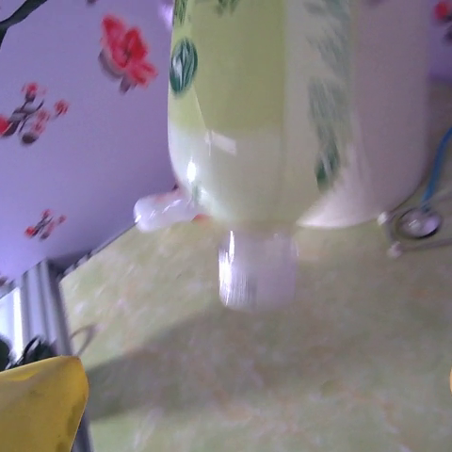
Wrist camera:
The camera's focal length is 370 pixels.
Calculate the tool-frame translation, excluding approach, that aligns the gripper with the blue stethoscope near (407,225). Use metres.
right by 0.17 m, down by 0.11 m

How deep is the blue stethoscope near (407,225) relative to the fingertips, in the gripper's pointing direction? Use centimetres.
33 cm

